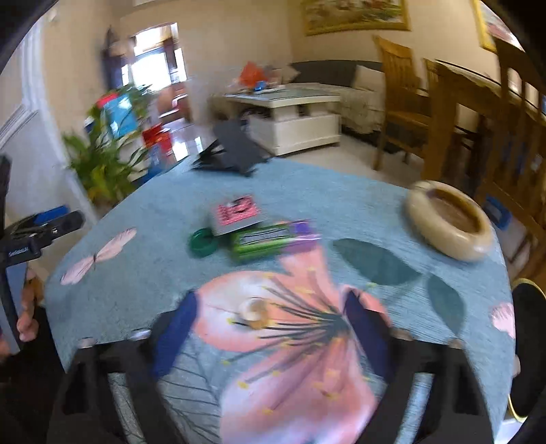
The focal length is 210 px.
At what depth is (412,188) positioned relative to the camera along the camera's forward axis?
0.734 ft

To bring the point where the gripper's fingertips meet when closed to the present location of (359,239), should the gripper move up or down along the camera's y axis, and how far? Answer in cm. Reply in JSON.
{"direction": "up", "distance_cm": 3.1}

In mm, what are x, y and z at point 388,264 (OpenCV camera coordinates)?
(118, 30, 182)

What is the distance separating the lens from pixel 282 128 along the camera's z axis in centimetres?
131.0

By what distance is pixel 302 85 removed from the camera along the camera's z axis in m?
2.258

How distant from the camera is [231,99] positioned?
1671 millimetres

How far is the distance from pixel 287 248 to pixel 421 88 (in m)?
2.075

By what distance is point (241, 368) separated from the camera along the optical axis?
13.3 cm

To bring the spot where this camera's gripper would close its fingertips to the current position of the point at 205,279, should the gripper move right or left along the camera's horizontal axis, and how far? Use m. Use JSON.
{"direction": "left", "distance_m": 0.063}

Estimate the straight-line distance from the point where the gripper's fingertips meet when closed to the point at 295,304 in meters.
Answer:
0.049

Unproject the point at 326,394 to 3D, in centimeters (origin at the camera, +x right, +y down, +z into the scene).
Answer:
(4.0, 11.1, 11.1)

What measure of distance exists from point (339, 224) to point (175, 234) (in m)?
0.202

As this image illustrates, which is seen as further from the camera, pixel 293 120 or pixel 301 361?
pixel 293 120

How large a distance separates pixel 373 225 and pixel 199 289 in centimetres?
20.2

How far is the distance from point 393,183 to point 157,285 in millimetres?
1311

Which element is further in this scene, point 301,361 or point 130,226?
point 130,226

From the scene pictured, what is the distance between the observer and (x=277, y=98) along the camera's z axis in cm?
118.0

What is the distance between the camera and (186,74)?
91.14 inches

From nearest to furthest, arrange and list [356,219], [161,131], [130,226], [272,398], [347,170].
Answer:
[272,398], [356,219], [130,226], [347,170], [161,131]

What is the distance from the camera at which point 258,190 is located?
293 mm

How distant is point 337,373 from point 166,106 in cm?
476.5

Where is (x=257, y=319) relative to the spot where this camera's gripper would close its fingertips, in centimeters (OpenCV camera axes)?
(-1.1, 3.3, 3.3)

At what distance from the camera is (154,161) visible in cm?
129.0

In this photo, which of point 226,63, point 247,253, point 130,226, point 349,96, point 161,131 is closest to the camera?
point 247,253

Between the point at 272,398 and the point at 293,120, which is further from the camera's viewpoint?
the point at 293,120

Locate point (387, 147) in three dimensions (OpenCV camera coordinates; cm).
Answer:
(97.2, -71.7, 143.0)

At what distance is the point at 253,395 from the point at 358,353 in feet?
0.271
